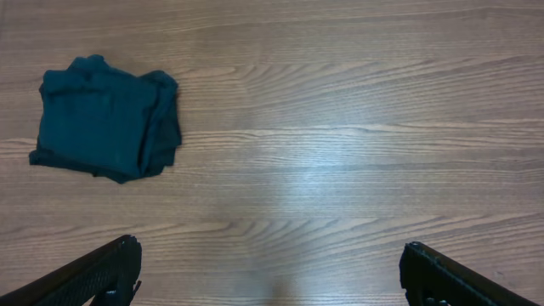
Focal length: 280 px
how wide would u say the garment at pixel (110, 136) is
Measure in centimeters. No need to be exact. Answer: Probably around 22 cm.
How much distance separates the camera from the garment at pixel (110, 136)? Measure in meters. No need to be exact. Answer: I'd estimate 0.42 m.
